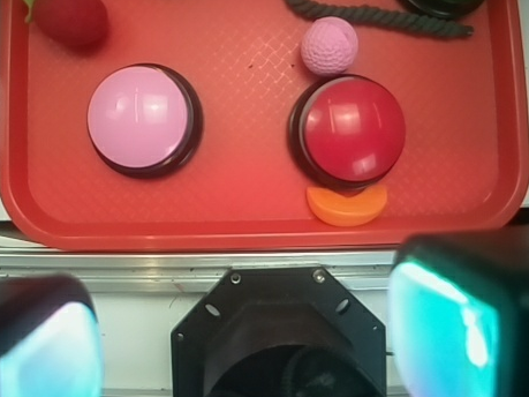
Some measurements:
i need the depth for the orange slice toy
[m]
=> Looking through the camera, the orange slice toy is about 0.278 m away.
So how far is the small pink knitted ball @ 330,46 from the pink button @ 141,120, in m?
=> The distance separating the small pink knitted ball and the pink button @ 141,120 is roughly 0.138 m.
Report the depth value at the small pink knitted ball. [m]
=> In camera coordinates, the small pink knitted ball has a depth of 0.257 m.
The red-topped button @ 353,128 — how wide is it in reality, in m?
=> A grasp on the red-topped button @ 353,128 requires a jaw opening of about 0.074 m.
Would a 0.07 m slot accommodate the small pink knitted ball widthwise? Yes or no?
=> Yes.
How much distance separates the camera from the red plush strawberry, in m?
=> From the viewpoint of this photo, the red plush strawberry is 0.263 m away.
